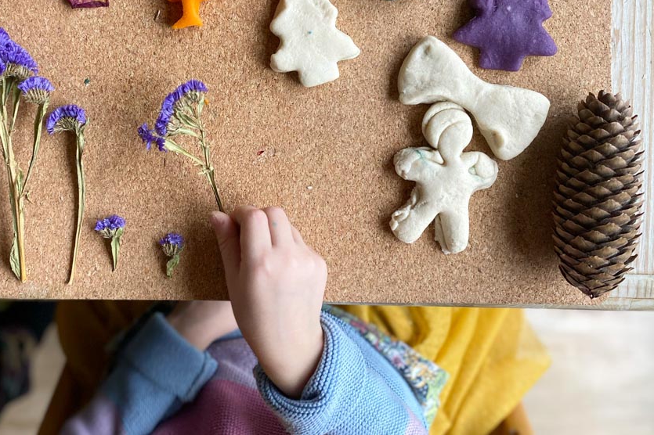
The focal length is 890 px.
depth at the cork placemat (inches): 22
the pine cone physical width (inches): 2
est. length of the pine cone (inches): 5
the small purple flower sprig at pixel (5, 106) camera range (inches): 22
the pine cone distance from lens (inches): 20
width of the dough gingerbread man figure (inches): 2
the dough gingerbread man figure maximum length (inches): 4
